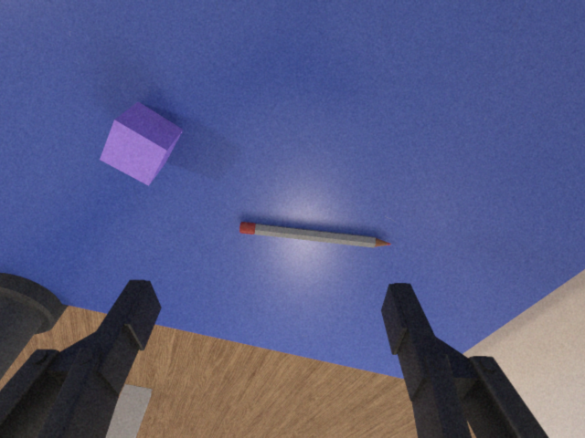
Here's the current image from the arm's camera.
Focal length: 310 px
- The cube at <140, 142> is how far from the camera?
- 0.190 m.
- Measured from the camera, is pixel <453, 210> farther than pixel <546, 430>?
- No.
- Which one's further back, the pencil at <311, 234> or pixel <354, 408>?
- Probably pixel <354, 408>.
